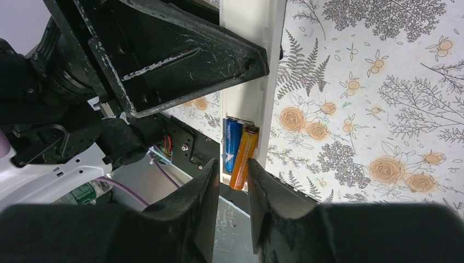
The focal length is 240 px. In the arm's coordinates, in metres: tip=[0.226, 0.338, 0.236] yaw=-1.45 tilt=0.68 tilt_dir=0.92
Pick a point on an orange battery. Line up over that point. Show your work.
Orange battery: pixel (248, 142)
Going straight down, the gripper lands at: (238, 158)
Gap right in the image: about 0.006 m
Gap up in the image: about 0.013 m
Image right, in the arm's axes = (cos(yaw), sin(yaw)) = (cos(-1.45), sin(-1.45)) = (0.121, -0.993)
Image up, in the arm's axes = (-sin(yaw), cos(yaw)) = (0.993, 0.121)
Move = gap right * image right + gap up * image up = 0.006 * (0.121, -0.993) + 0.013 * (0.993, 0.121) = (0.014, -0.004) m
Goal = tip + move = (0.226, 0.338) + (0.014, -0.004) = (0.240, 0.334) m
Distance to move = sqrt(0.014^2 + (-0.004)^2) = 0.015 m
Lined up before moving (within 0.02 m)? 0.015 < 0.02, so yes
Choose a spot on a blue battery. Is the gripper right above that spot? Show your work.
Blue battery: pixel (234, 127)
Going straight down, the gripper lands at: (238, 158)
Gap right in the image: about -0.003 m
Gap up in the image: about 0.022 m
Image right, in the arm's axes = (cos(yaw), sin(yaw)) = (cos(-1.45), sin(-1.45)) = (0.121, -0.993)
Image up, in the arm's axes = (-sin(yaw), cos(yaw)) = (0.993, 0.121)
Move = gap right * image right + gap up * image up = -0.003 * (0.121, -0.993) + 0.022 * (0.993, 0.121) = (0.021, 0.006) m
Goal = tip + move = (0.226, 0.338) + (0.021, 0.006) = (0.247, 0.344) m
Distance to move = sqrt(0.021^2 + 0.006^2) = 0.022 m
Lined up (within 0.02 m)? 0.022 >= 0.02, so no
